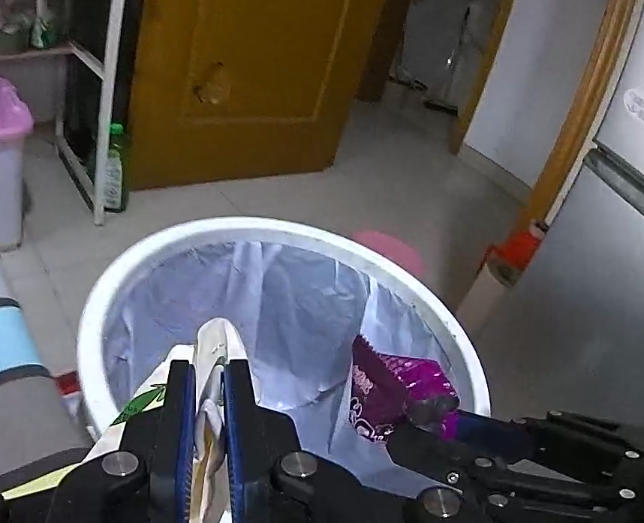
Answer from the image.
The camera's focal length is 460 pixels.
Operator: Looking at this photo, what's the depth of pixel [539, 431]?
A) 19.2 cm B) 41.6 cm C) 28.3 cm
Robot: A
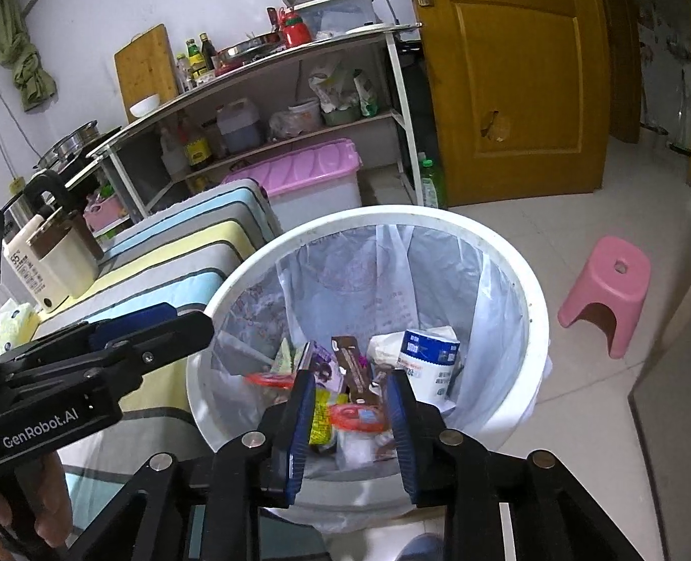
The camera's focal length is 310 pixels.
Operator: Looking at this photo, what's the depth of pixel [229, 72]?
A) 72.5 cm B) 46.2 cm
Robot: A
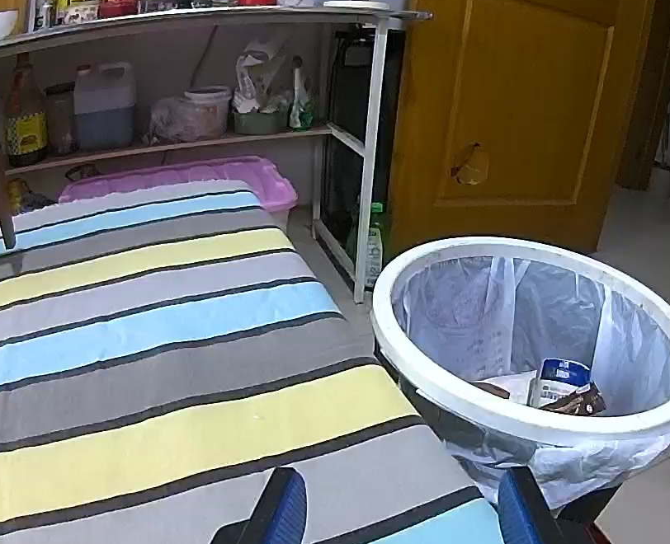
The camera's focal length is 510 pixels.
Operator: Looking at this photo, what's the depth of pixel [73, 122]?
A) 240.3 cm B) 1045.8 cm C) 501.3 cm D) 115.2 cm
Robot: D
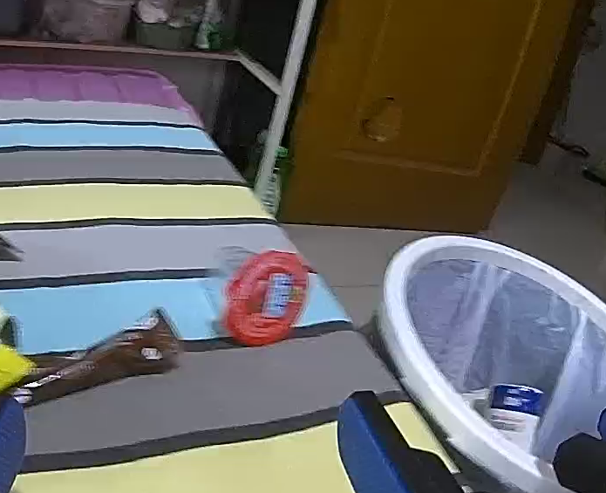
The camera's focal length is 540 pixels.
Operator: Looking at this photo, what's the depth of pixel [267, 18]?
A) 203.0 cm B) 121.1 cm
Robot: B
